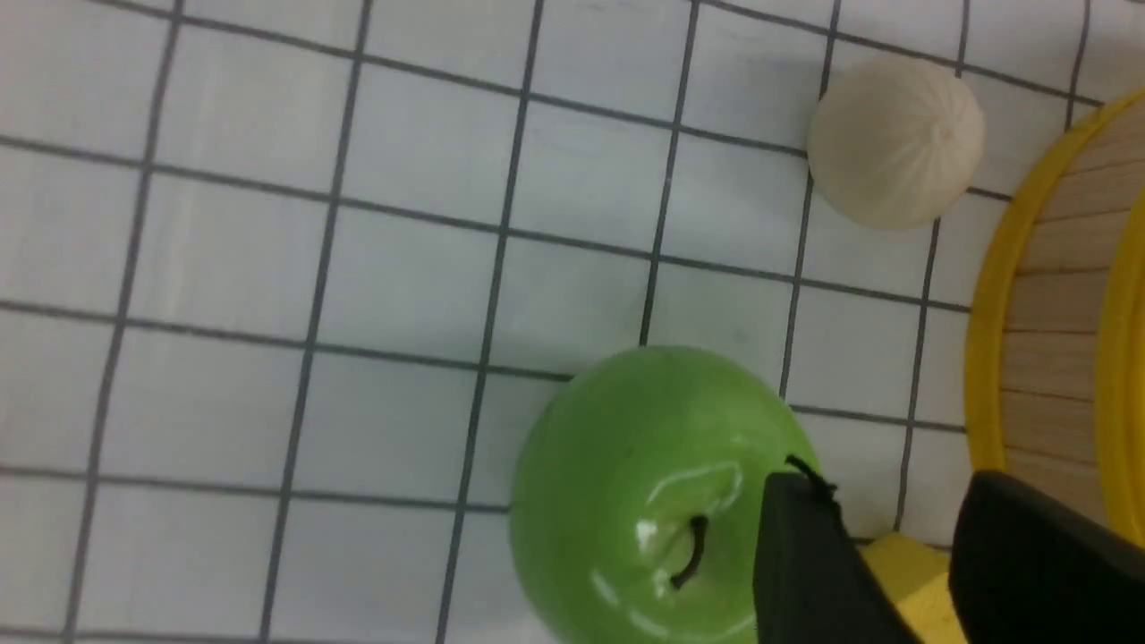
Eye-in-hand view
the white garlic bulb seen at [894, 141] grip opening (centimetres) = 5
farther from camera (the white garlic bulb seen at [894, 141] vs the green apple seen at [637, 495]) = white garlic bulb
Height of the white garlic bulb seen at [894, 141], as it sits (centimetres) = 4
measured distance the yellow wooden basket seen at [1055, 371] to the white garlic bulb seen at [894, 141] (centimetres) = 8
